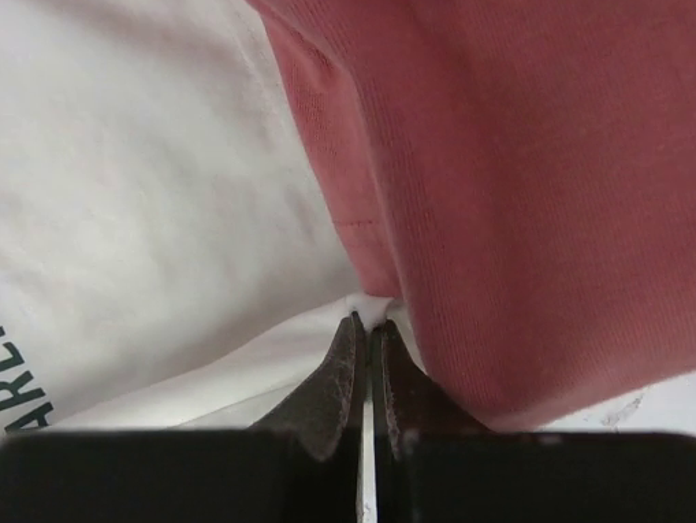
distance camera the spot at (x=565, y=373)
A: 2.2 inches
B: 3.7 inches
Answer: B
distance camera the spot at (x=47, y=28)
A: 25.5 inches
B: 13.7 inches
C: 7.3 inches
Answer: C
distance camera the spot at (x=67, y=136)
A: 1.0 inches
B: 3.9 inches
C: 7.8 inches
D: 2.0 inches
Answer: C
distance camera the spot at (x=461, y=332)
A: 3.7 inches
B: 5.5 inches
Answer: A
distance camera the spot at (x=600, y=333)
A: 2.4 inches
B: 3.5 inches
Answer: B
